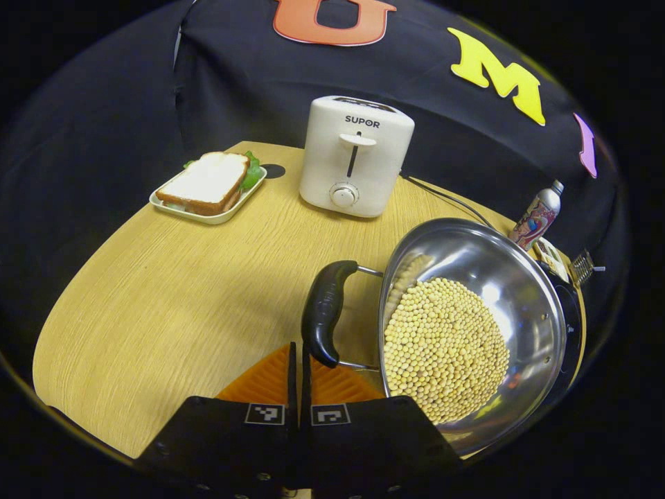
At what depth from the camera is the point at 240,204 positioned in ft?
0.766

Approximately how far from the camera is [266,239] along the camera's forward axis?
22.5cm

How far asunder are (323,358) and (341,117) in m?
0.224

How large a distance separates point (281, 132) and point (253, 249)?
415 mm

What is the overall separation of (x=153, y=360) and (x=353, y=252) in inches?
8.89

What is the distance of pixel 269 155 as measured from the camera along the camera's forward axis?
1.217 ft

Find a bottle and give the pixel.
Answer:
(535, 218)

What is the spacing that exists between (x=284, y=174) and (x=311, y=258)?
184 millimetres

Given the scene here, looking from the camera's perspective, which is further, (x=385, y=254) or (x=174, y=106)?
(x=174, y=106)

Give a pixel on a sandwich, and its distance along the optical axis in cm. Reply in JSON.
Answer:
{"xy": [207, 186], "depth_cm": 21.7}

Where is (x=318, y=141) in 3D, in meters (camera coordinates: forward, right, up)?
(0.209, -0.012, 0.130)

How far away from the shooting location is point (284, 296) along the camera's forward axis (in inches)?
7.24

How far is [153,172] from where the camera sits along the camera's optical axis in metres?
0.389

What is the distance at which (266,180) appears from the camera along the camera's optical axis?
1.002ft

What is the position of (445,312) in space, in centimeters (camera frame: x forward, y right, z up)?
(18.9, 11.1, -6.7)

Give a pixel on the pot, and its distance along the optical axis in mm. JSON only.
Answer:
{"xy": [474, 333], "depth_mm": 177}

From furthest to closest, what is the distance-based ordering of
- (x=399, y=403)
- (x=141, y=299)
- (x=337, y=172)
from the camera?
(x=337, y=172) → (x=141, y=299) → (x=399, y=403)

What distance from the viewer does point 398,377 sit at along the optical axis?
13.9cm

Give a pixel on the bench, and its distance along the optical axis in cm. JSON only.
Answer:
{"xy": [170, 312], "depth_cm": 14.4}

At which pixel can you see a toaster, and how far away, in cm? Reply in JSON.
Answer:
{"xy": [356, 156], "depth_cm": 21.1}

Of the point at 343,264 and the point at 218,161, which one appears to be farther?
the point at 218,161

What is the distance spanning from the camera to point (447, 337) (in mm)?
171
